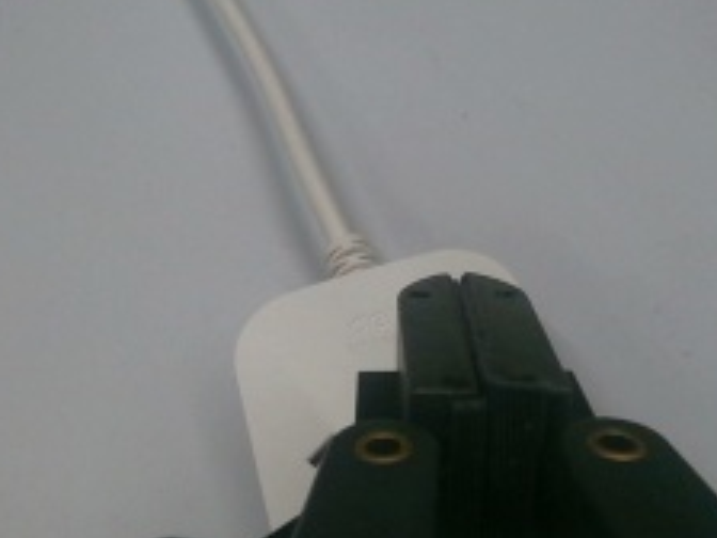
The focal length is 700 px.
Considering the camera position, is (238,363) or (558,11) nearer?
(238,363)

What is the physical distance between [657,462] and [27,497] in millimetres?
158

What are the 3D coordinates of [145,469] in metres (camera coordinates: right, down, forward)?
(-0.053, 0.050, 0.175)

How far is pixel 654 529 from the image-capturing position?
57mm

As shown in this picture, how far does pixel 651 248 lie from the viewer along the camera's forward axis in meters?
0.202

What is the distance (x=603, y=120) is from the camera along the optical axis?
0.228 metres

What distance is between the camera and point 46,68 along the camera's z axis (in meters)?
0.252

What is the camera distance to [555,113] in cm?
23.1

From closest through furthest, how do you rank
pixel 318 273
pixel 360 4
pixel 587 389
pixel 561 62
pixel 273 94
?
pixel 587 389 < pixel 318 273 < pixel 273 94 < pixel 561 62 < pixel 360 4

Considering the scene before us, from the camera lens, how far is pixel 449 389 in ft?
0.244

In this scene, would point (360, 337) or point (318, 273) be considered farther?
point (318, 273)

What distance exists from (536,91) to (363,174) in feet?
0.224

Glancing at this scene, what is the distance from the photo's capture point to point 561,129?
0.227m

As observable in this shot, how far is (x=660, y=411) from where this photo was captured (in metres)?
0.176

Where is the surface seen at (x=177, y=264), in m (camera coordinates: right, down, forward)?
(-0.053, -0.001, 0.206)

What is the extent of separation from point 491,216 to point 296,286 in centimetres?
6.2

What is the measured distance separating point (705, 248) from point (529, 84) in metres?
0.081
